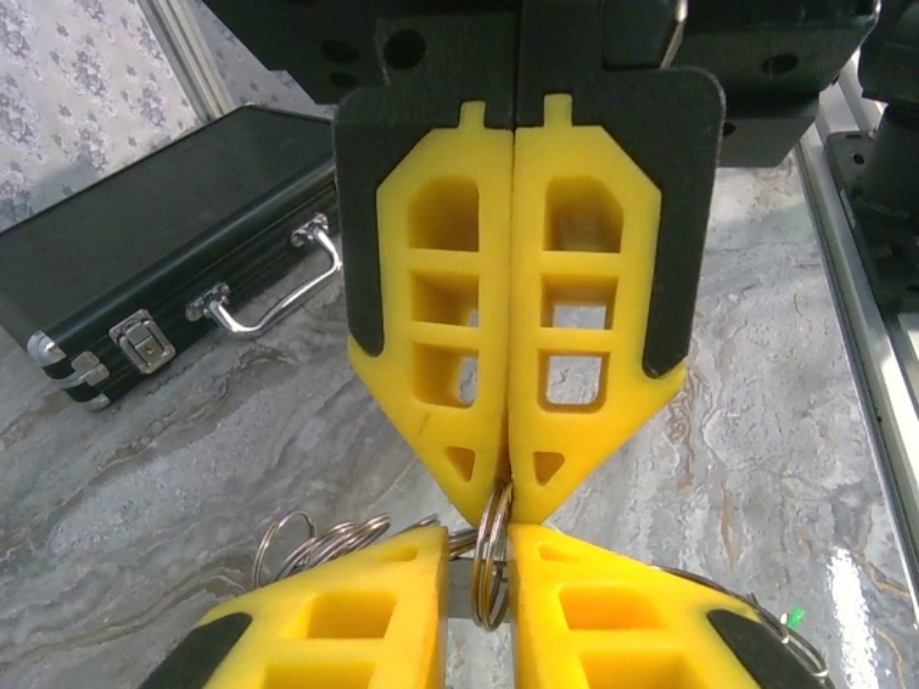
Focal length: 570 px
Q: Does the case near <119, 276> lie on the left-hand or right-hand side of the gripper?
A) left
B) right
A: A
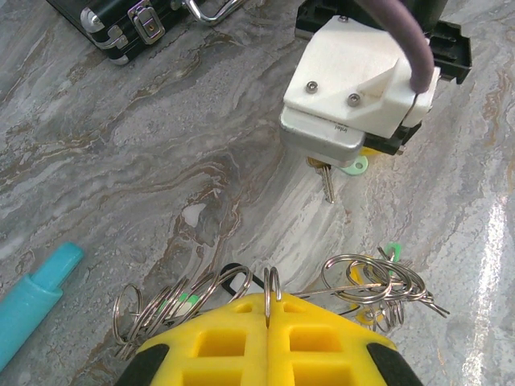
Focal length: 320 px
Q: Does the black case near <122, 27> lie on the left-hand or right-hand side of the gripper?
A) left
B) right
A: A
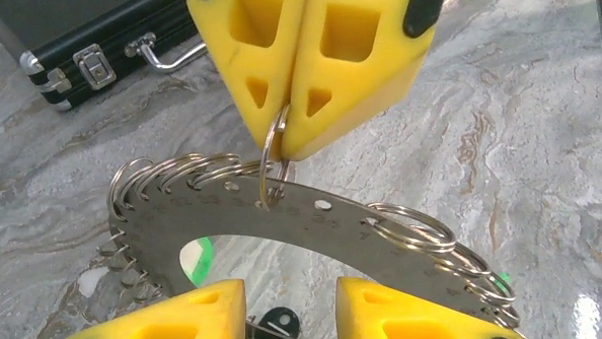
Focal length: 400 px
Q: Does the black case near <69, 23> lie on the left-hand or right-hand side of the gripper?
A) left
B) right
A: A
